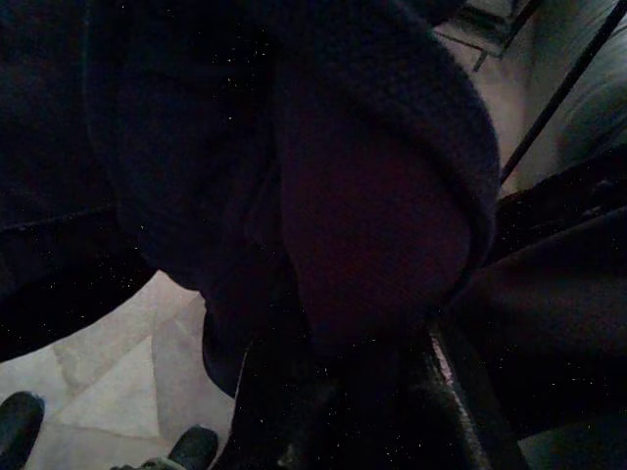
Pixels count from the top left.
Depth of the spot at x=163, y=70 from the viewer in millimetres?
72 mm
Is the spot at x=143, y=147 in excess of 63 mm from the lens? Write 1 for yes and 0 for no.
1
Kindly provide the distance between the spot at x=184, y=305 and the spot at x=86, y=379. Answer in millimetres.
193 mm
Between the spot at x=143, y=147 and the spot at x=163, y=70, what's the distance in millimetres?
17 mm
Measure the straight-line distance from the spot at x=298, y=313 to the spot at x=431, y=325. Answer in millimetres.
22 mm
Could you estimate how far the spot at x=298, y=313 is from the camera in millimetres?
68 mm
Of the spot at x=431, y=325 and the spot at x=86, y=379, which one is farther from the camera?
The spot at x=86, y=379
